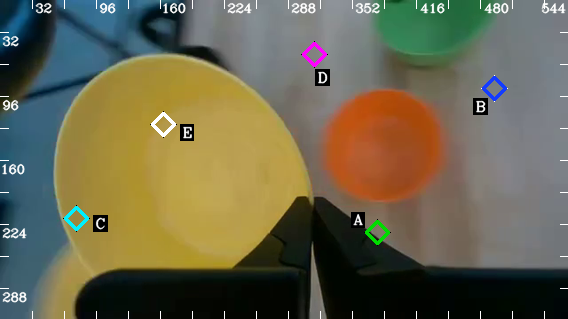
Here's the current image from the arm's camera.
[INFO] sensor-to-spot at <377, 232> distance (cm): 32
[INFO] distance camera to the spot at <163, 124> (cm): 16
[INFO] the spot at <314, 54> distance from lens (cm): 41
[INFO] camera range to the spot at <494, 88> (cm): 31
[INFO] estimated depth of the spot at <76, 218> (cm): 14
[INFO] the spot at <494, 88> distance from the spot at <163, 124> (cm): 33
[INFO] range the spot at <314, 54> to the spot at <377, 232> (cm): 25
